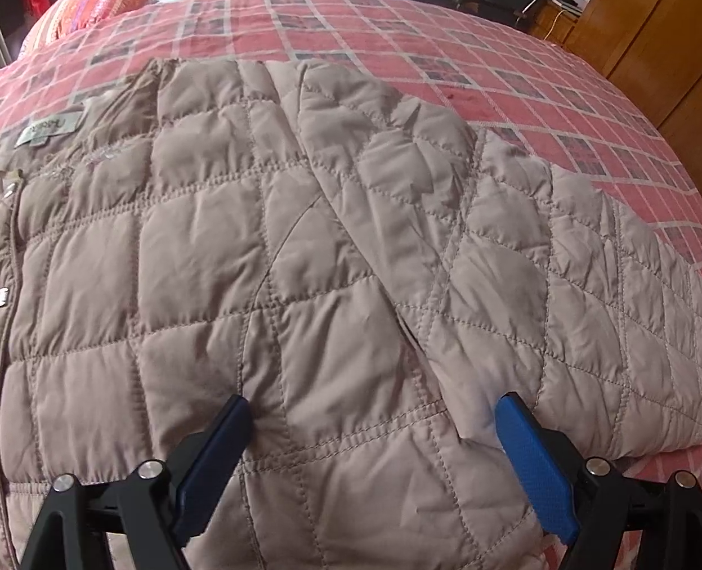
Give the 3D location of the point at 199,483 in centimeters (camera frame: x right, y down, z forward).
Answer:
(-3.8, 4.7, 6.8)

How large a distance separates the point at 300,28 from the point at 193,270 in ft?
0.81

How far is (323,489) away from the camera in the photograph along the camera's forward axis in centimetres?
9.3

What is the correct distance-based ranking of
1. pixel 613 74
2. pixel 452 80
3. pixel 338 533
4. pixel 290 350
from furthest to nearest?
pixel 613 74 > pixel 452 80 > pixel 290 350 > pixel 338 533

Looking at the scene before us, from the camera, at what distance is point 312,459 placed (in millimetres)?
97

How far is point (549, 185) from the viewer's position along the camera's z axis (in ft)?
0.56

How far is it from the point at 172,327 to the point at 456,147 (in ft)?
0.52

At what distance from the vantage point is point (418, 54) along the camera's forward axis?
0.792 ft

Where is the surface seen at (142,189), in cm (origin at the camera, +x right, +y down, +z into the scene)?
(-9.6, -4.4, 13.4)

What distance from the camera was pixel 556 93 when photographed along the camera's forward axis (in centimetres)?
27.2

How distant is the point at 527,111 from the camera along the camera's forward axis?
232mm

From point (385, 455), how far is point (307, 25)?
325mm

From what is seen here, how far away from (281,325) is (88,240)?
98 millimetres

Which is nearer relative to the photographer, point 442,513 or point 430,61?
point 442,513

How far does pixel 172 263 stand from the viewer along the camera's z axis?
0.12m

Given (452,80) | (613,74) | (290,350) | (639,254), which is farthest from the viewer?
(613,74)

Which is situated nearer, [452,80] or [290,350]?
[290,350]

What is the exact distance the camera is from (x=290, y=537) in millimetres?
84

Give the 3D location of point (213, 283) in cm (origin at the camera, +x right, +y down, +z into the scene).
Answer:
(-5.0, -0.1, 11.9)

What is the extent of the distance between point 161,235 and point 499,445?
0.496 feet

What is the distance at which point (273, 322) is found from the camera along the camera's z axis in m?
0.12

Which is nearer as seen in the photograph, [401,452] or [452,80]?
[401,452]
